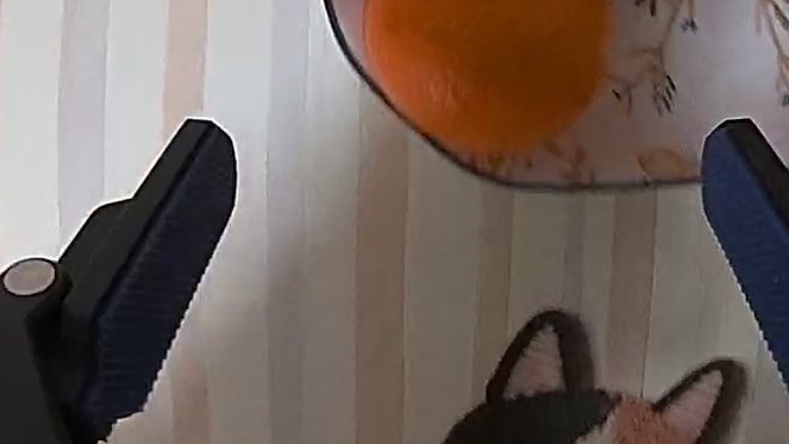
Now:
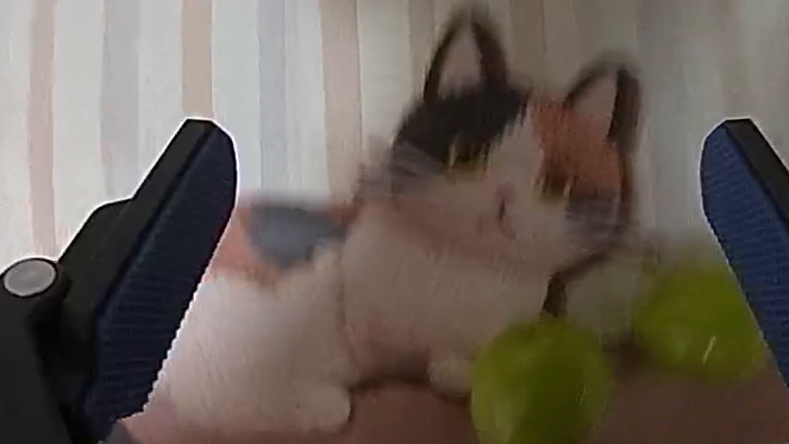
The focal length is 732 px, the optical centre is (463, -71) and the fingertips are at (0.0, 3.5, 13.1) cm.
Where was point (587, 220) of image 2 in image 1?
out of view
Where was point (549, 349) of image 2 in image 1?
out of view
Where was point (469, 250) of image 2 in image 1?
out of view
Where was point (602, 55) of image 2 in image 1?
[711, 362]
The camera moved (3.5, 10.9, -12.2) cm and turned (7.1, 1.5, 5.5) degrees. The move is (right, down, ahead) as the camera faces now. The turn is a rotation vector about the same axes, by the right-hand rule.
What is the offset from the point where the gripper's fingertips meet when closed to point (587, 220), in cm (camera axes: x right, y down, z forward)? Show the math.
In image 1: out of view, so can't triangulate
Depth ≈ 29.5 cm
Right of the camera ≈ 5.4 cm
Down from the camera ≈ 12.6 cm
Offset = (right, down, depth) - fingertips = (5.4, 12.6, 29.5) - (0.0, 3.5, 13.1) = (5.4, 9.1, 16.4) cm
Would the fingertips close on that exact spot? no
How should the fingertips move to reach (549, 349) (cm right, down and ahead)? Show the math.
In image 1: out of view, so can't triangulate
Depth ≈ 24.2 cm
Right of the camera ≈ 3.3 cm
Down from the camera ≈ 15.8 cm
Offset = (right, down, depth) - fingertips = (3.3, 15.8, 24.2) - (0.0, 3.5, 13.1) = (3.3, 12.3, 11.1) cm
Would the fingertips close on that exact spot? no
